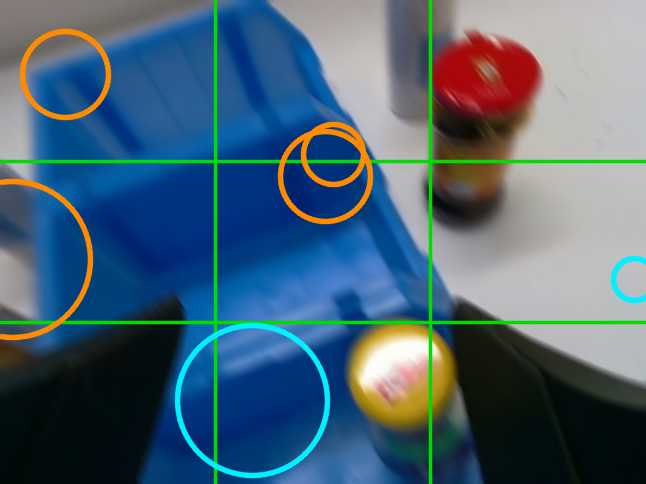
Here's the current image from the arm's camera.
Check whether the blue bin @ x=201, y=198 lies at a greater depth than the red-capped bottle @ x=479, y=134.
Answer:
yep
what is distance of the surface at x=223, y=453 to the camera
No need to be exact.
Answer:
0.31 meters
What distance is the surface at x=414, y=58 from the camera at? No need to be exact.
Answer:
0.38 meters
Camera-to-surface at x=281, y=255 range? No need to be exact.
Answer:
0.38 meters
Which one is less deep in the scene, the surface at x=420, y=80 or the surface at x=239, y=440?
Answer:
the surface at x=239, y=440
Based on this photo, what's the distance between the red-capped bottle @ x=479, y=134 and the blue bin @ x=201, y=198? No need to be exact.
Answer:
0.20 meters
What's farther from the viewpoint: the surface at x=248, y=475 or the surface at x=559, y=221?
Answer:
the surface at x=559, y=221
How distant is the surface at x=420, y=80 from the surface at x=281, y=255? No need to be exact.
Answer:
0.20 meters
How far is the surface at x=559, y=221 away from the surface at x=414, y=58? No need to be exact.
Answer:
0.18 meters
